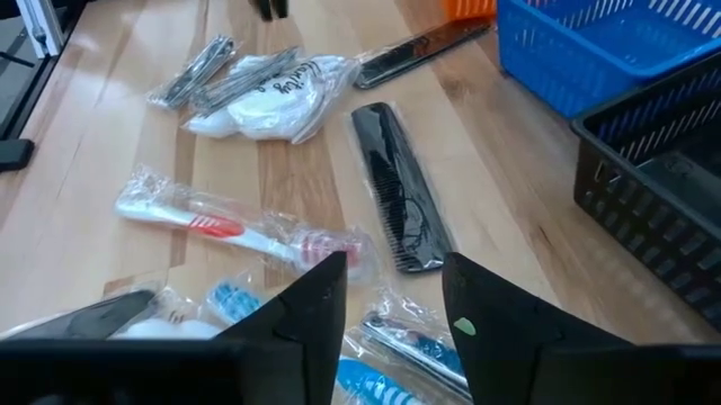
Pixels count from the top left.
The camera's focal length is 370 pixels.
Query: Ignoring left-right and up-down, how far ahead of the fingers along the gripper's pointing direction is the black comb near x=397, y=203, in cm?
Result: roughly 9.6 cm
